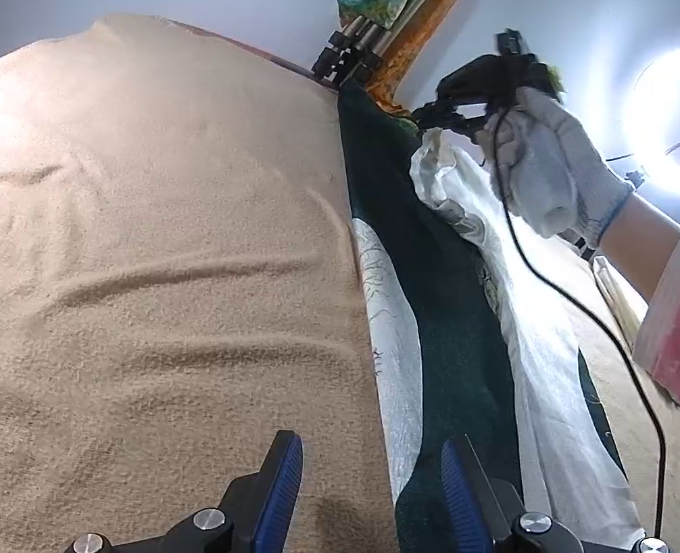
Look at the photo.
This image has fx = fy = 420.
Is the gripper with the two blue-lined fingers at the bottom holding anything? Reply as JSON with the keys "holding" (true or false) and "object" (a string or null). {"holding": false, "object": null}
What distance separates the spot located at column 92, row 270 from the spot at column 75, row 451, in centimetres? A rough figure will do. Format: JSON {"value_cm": 8}
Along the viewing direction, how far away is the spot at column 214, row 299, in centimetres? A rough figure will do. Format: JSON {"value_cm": 17}
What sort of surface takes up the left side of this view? It is a tan, fuzzy-looking cloth with some wrinkles in it.
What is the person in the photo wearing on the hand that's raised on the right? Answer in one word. Glove
